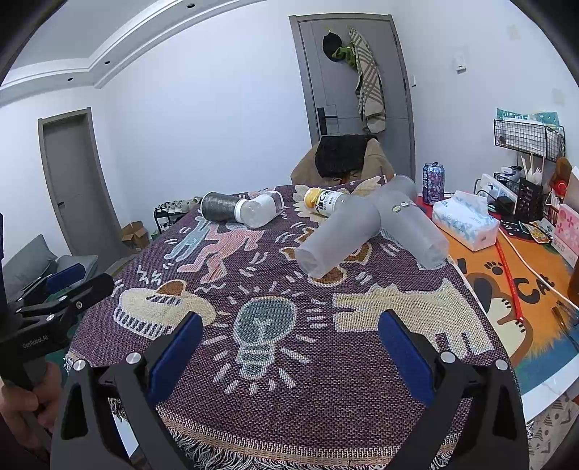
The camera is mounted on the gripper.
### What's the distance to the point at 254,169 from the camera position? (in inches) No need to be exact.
74 in

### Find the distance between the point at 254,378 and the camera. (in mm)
199 mm

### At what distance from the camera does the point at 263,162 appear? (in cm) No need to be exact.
185 cm

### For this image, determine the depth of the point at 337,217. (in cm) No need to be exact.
36 cm

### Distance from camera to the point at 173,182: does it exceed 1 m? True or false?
true

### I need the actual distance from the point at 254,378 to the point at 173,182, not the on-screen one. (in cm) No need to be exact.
232 cm

